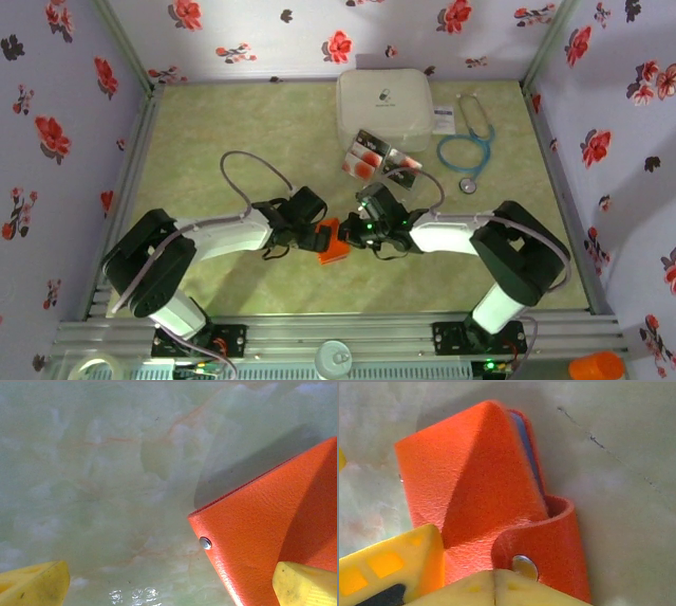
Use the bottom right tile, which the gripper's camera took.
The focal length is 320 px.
### How far left or right should I steer the arm to line up with the metal snap at <525, 567>?
9 millimetres to the right

### how far do my fingers have to go to hit the card holder at <471, 486>, each way
8 millimetres to the left / 18 millimetres up / 27 millimetres forward

